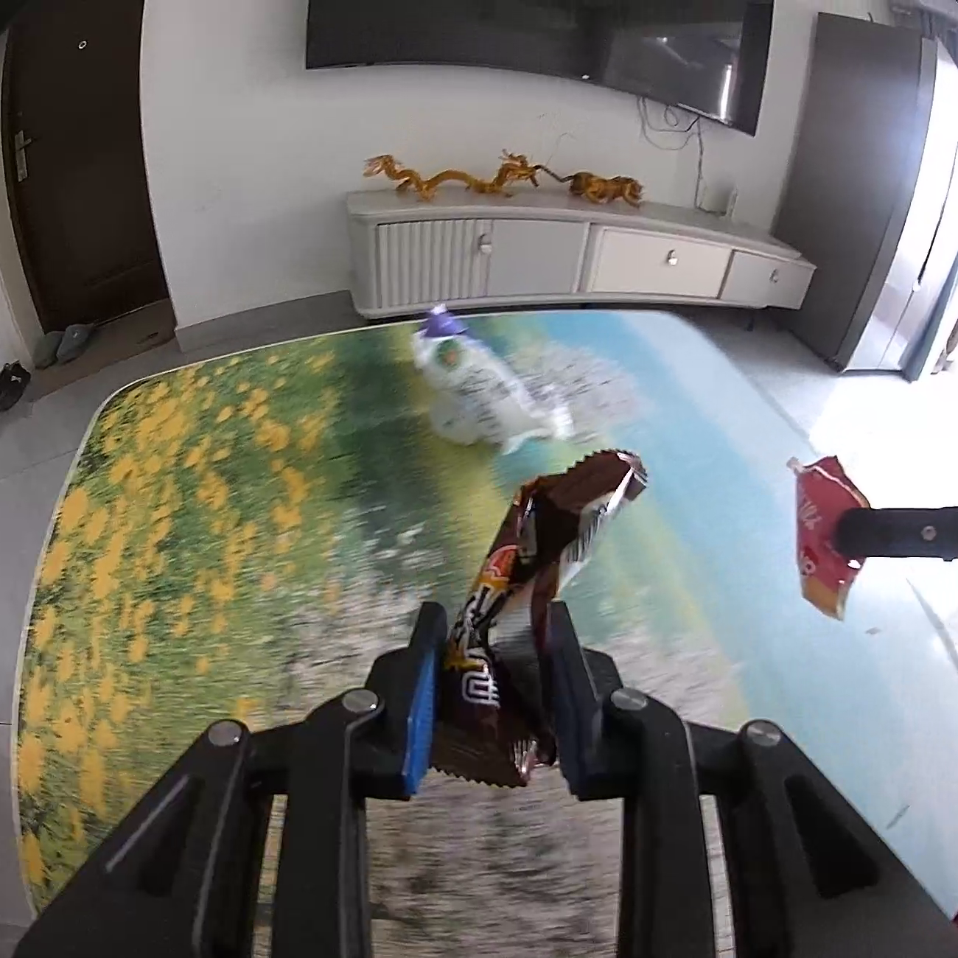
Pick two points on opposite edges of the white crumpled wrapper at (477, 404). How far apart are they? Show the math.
True size ≈ 5.8 cm
Edges: (449, 440), (509, 364)
Size in the image = √((509 − 449)² + (440 − 364)²) = 97 px
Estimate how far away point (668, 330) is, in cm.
40.4
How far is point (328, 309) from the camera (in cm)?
127.7
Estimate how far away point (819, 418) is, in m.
1.213
